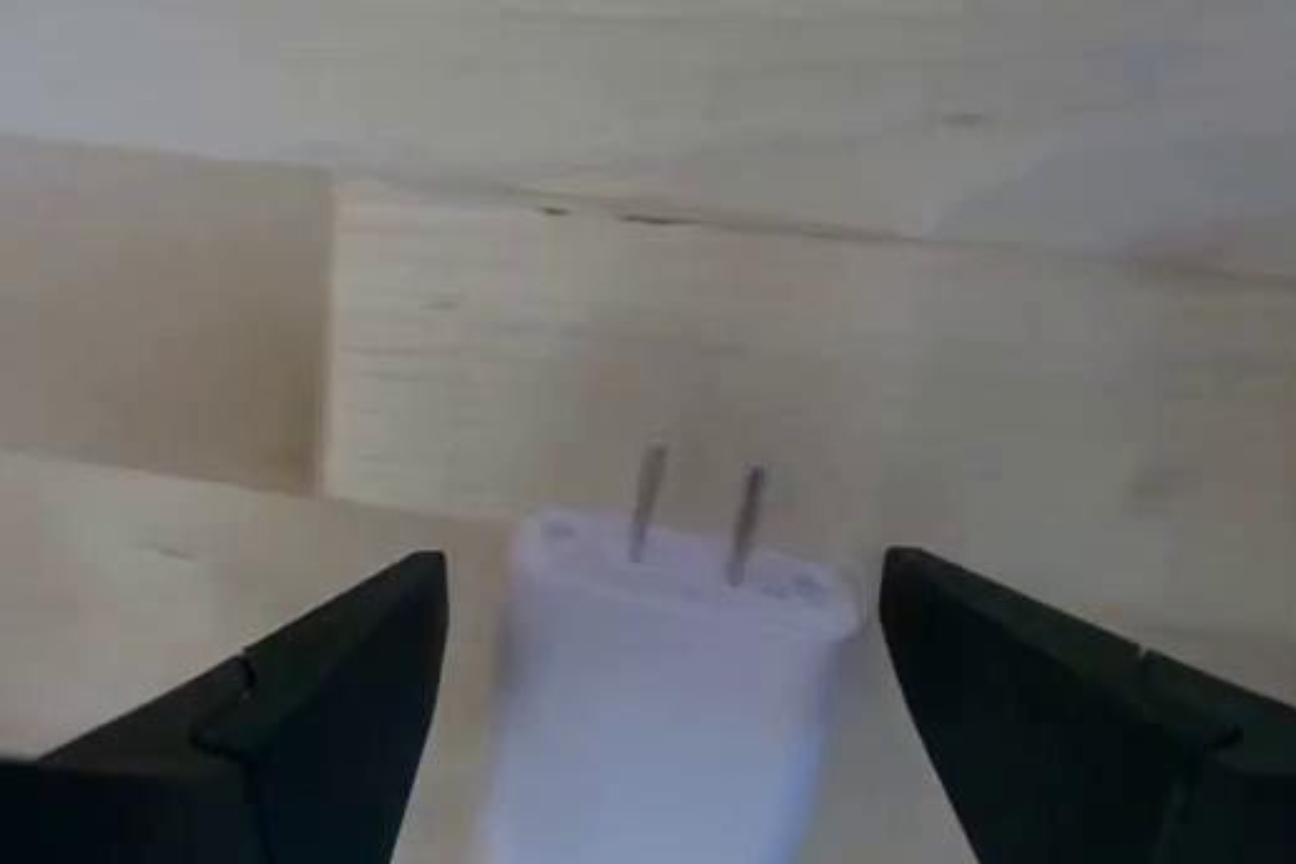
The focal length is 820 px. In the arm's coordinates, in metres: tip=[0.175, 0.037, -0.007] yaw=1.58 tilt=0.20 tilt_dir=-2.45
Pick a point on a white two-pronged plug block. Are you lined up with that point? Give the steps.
White two-pronged plug block: pixel (661, 679)
Where the gripper would land: (675, 587)
Offset right in the picture ≈ -0.001 m
Offset up in the picture ≈ -0.010 m
Picture right, in the arm's axes = (cos(yaw), sin(yaw)) = (cos(1.58), sin(1.58)) = (-0.009, 1.000)
Picture up, in the arm's axes = (-sin(yaw), cos(yaw)) = (-1.000, -0.009)
Move = offset right · picture right + offset up · picture up = -0.001 · (-0.009, 1.000) + (-0.010) · (-1.000, -0.009) = (0.010, -0.001) m
New position = tip + move = (0.175, 0.037) + (0.010, -0.001) = (0.185, 0.036) m
Length of the move = √(0.010² + (-0.001)²) = 0.010 m
Lined up (within 0.02 m)? 0.010 < 0.02, so yes
